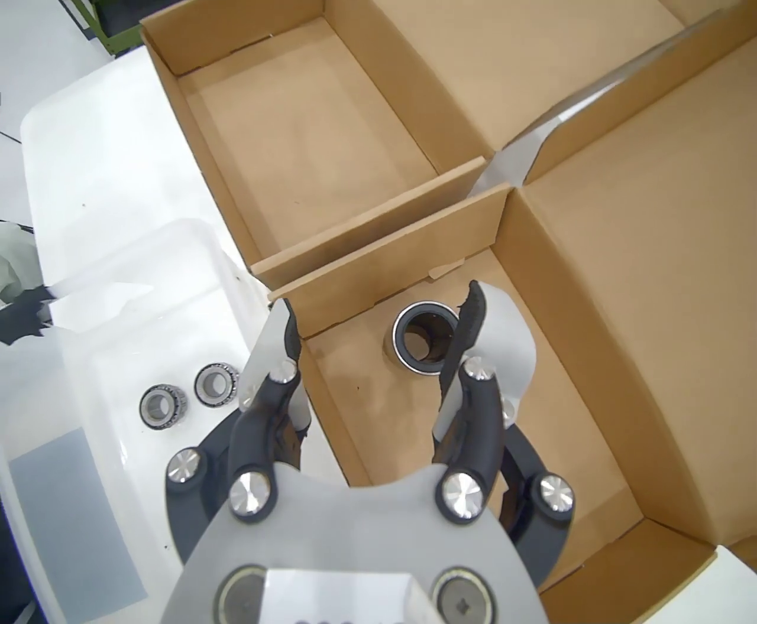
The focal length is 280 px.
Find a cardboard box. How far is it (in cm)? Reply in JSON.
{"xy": [327, 133], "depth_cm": 29.6}
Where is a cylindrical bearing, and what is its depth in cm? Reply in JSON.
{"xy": [419, 337], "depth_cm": 25.4}
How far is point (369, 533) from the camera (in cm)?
5.2
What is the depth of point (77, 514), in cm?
23.1
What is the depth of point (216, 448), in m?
0.07
